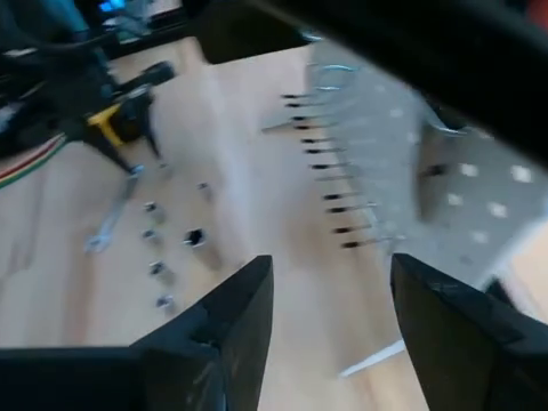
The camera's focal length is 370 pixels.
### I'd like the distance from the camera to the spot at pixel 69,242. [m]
Its depth is about 0.462 metres.

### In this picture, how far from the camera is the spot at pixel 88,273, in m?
Roughly 0.432 metres.

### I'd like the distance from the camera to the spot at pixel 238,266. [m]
Looks like 0.397 metres.

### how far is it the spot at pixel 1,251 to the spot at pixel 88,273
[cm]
~13.4 centimetres

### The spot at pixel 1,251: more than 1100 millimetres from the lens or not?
no

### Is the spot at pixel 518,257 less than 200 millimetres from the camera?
no

